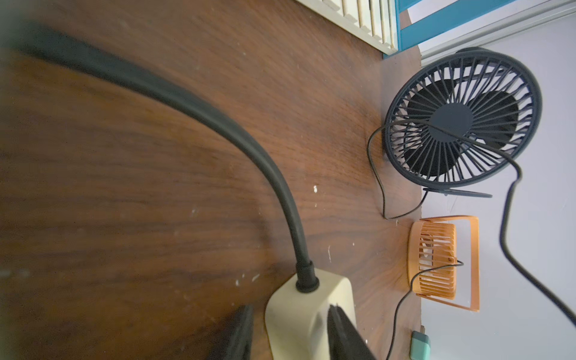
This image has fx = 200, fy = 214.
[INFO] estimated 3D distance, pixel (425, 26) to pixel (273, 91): 23.7 cm.
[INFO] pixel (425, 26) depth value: 23.1 cm.
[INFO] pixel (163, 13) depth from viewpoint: 7.3 cm.
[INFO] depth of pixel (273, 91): 11.6 cm.
